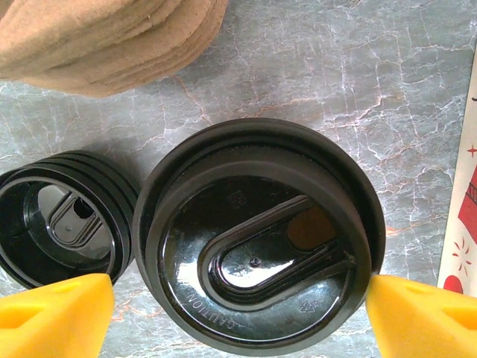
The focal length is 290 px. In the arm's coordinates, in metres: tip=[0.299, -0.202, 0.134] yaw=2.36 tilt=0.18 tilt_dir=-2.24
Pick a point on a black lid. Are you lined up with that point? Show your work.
Black lid: pixel (257, 242)
Going straight down, the gripper lands at: (238, 280)
Error right in the image ~ 0.006 m
Error up in the image ~ 0.013 m
Image right, in the arm's axes = (cos(yaw), sin(yaw)) = (cos(2.36), sin(2.36)) = (-0.710, 0.704)
Image up, in the arm's axes = (-sin(yaw), cos(yaw)) = (-0.704, -0.710)
Move = error right * image right + error up * image up = 0.006 * (-0.710, 0.704) + 0.013 * (-0.704, -0.710) = (-0.013, -0.005) m
Target = tip + move = (0.299, -0.202) + (-0.013, -0.005) = (0.286, -0.207) m
Length of the move = sqrt((-0.013)**2 + (-0.005)**2) = 0.014 m
Lined up (within 0.02 m)? 0.014 < 0.02, so yes
